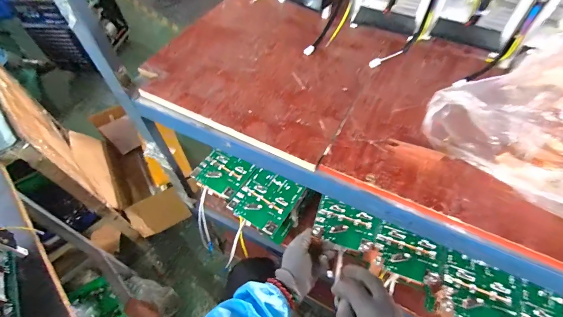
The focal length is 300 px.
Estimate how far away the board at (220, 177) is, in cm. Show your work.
Opposite edges: (202, 160), (243, 184)
Real span ≈ 11.3 cm
Apparent span = √((243 - 202)² + (184 - 160)²) = 48 px
Depth = focal length · real span / apparent span = 300 · 11.3 / 48 = 70.6 cm
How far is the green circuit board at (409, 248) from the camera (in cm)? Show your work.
Opposite edges: (374, 241), (443, 268)
Real span ≈ 14.4 cm
Apparent span = √((443 - 374)² + (268 - 241)²) = 74 px
Depth = focal length · real span / apparent span = 300 · 14.4 / 74 = 58.4 cm
